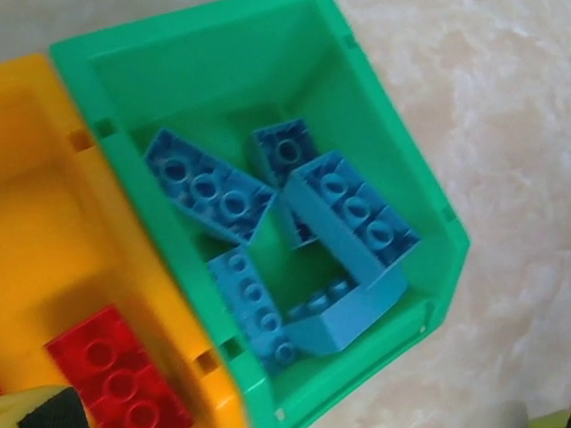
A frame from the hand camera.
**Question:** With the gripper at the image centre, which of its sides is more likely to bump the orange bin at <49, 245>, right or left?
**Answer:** left

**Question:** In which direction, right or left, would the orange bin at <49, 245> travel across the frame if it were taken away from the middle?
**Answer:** left

